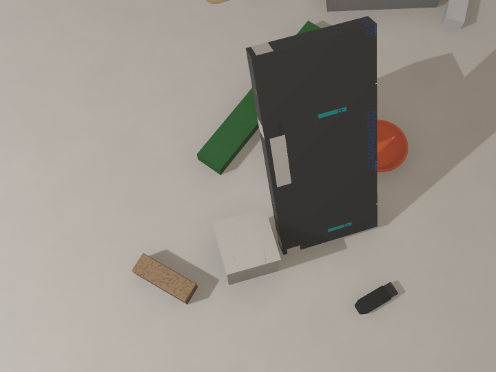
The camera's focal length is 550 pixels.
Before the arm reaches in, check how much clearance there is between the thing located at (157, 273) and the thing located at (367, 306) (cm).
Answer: 16cm
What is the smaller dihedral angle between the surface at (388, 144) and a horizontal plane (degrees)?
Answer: 0°
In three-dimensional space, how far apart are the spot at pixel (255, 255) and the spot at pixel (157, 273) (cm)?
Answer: 10cm
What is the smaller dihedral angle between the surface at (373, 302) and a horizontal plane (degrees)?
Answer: 1°
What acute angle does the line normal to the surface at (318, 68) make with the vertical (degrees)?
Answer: 59°
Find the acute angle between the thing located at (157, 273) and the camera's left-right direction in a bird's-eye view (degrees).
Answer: 30°
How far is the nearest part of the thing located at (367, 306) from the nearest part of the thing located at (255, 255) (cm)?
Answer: 8cm
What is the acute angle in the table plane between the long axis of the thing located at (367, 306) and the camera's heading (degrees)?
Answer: 61°
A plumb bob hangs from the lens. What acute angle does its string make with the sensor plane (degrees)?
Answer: 70°
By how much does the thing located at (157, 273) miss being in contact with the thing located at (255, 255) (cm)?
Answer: 3cm
